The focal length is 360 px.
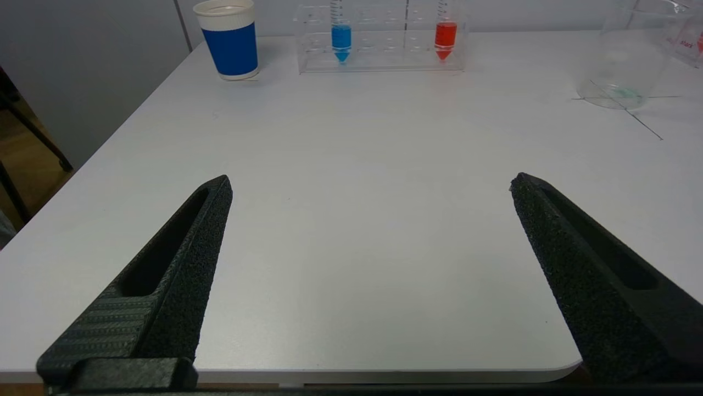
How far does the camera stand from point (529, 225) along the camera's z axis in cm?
10.9

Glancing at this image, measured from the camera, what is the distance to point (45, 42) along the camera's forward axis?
2.446ft

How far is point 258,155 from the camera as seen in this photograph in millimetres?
374

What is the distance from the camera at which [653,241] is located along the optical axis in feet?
0.89

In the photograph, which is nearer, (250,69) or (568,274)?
(568,274)

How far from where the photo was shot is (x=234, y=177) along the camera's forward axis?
1.148ft

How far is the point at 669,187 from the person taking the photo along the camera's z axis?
31.6 cm

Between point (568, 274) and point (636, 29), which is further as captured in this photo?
point (636, 29)

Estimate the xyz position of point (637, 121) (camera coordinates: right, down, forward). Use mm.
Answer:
(332, -85, 401)

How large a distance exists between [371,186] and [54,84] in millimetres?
891

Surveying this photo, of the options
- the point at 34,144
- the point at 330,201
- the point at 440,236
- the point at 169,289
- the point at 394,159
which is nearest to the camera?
the point at 169,289

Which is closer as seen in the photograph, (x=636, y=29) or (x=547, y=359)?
(x=547, y=359)

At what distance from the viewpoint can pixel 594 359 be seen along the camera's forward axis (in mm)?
79

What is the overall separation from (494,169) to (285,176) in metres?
0.20

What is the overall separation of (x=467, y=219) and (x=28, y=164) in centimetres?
207.5

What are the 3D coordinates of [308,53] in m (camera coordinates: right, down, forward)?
(-0.061, -0.220, 0.548)

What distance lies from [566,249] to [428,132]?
323 millimetres

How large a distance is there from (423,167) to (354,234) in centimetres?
11.0

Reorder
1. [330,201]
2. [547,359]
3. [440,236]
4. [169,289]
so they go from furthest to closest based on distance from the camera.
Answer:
[330,201] > [440,236] > [547,359] > [169,289]

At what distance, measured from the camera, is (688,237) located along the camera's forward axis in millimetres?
273

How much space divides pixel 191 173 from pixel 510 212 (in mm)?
304

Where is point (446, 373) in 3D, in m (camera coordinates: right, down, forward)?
(0.058, 0.105, 0.208)

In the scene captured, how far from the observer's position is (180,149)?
1.274 feet
